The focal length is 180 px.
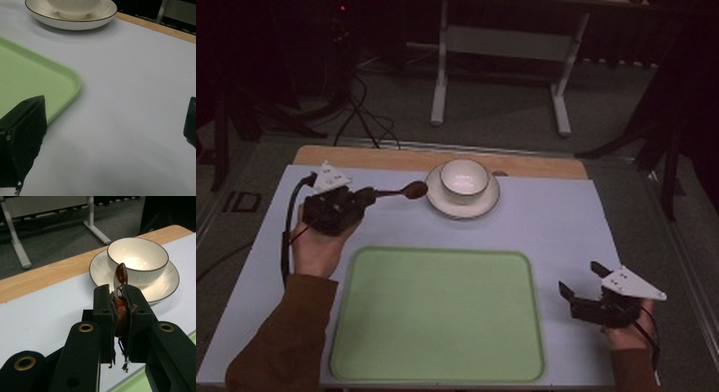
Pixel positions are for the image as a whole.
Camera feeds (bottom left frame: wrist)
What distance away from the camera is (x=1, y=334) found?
0.292 meters

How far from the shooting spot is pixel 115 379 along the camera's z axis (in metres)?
0.246

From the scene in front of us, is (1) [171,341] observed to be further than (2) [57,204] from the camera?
No

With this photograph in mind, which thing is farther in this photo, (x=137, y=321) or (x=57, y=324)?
(x=57, y=324)

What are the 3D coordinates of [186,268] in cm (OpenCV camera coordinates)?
(21.0, -6.0, 42.2)

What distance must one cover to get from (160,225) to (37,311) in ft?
4.788

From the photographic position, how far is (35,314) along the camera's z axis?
0.321 m

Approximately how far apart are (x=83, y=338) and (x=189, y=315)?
31.4cm

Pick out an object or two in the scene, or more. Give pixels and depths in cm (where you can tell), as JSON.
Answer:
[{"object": "spoon", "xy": [120, 278]}, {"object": "bowl", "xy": [138, 256], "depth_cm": 38.1}]

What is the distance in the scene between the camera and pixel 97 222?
192.1cm

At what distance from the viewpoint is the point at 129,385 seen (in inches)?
9.20

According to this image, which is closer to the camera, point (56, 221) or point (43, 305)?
point (43, 305)

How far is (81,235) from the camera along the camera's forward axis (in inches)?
68.70

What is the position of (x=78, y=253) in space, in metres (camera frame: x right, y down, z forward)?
(-0.166, -0.343, 1.533)

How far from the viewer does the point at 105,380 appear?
24.4 centimetres

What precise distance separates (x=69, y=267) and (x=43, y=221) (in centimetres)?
171.9

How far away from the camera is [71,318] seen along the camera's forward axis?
1.040ft

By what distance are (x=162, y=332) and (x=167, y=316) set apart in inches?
10.78
